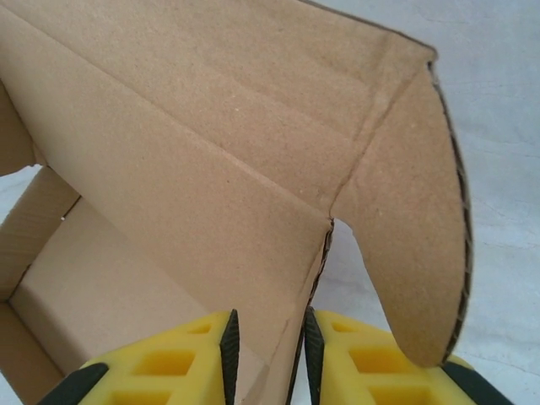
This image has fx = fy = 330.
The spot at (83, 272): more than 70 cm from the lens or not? nope
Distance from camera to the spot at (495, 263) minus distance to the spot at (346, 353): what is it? 15.8 cm
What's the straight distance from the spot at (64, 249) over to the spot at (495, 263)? 39.1 cm
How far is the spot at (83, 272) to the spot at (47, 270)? 4.2 cm
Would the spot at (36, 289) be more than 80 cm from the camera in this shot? nope
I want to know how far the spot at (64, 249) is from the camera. 34.9 cm
